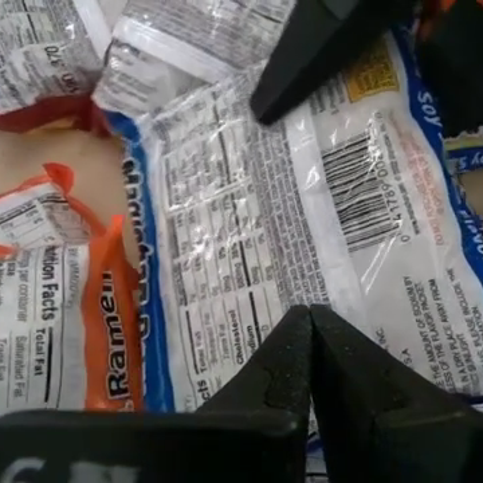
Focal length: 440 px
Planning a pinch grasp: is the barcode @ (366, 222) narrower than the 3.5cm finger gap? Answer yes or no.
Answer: Yes
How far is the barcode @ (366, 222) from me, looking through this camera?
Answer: Approximately 12.7cm
